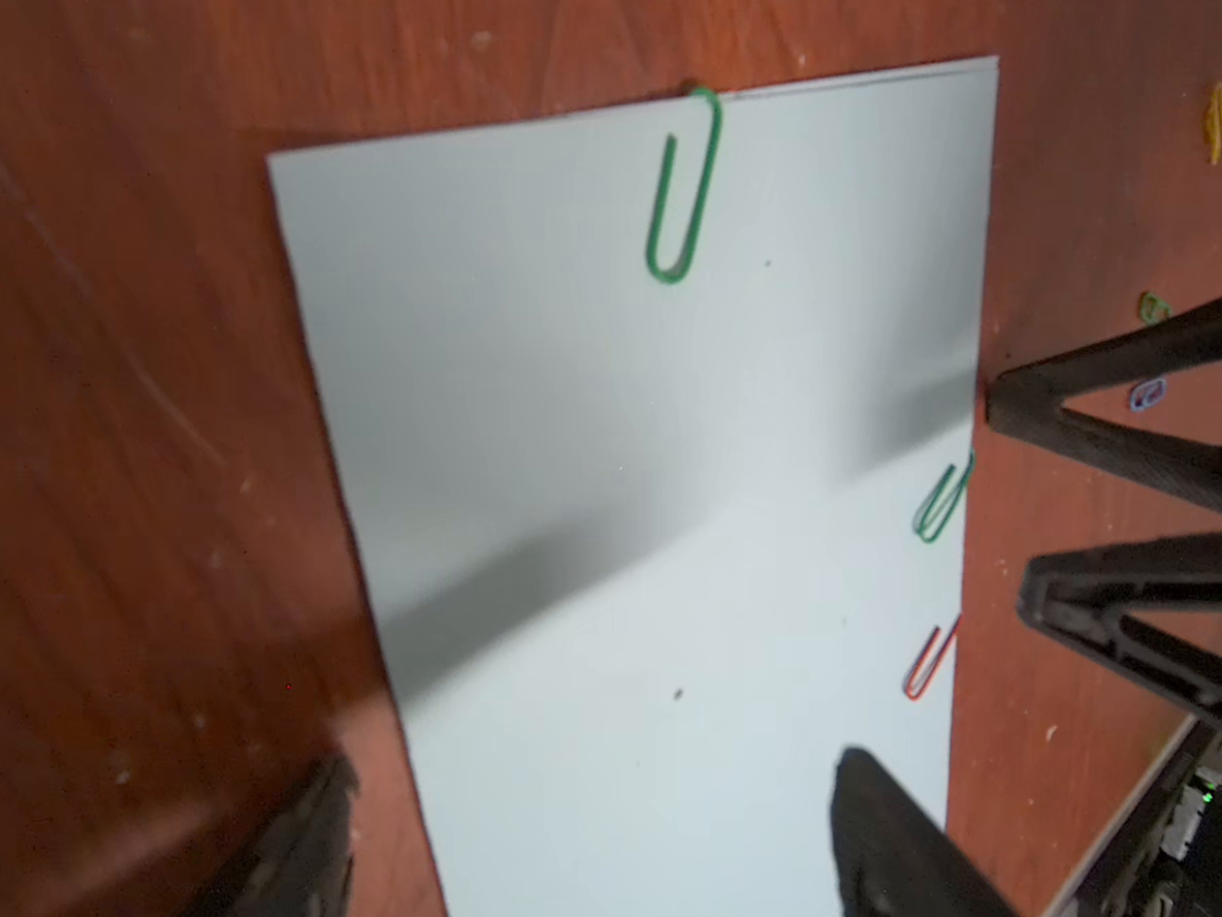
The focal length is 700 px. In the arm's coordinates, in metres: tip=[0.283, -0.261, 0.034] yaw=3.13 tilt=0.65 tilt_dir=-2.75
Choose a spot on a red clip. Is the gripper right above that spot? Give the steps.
Red clip: pixel (932, 665)
Where the gripper would land: (528, 698)
Gap right in the picture ≈ 0.123 m
Gap up in the picture ≈ -0.043 m (measured in the arm's xy plane; from this camera angle, the point appears above the landing spot)
Picture right, in the arm's axes = (cos(yaw), sin(yaw)) = (cos(3.13), sin(3.13)) = (-1.000, 0.012)
Picture up, in the arm's axes = (-sin(yaw), cos(yaw)) = (-0.012, -1.000)
Move = gap right × picture right + gap up × picture up = 0.123 × (-1.000, 0.012) + (-0.043) × (-0.012, -1.000) = (-0.122, 0.044) m
New position = tip + move = (0.283, -0.261) + (-0.122, 0.044) = (0.161, -0.217) m
Distance to move = √((-0.122)² + 0.044²) = 0.130 m
Lined up (within 0.02 m)? 0.130 ≥ 0.02, so no
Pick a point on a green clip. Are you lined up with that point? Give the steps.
Green clip: pixel (685, 187)
Where the gripper would land: (528, 698)
Gap right in the picture ≈ 0.028 m
Gap up in the picture ≈ 0.073 m
Picture right, in the arm's axes = (cos(yaw), sin(yaw)) = (cos(3.13), sin(3.13)) = (-1.000, 0.012)
Picture up, in the arm's axes = (-sin(yaw), cos(yaw)) = (-0.012, -1.000)
Move = gap right × picture right + gap up × picture up = 0.028 × (-1.000, 0.012) + 0.073 × (-0.012, -1.000) = (-0.029, -0.073) m
New position = tip + move = (0.283, -0.261) + (-0.029, -0.073) = (0.254, -0.334) m
Distance to move = √((-0.029)² + (-0.073)²) = 0.079 m
Lined up (within 0.02 m)? 0.079 ≥ 0.02, so no
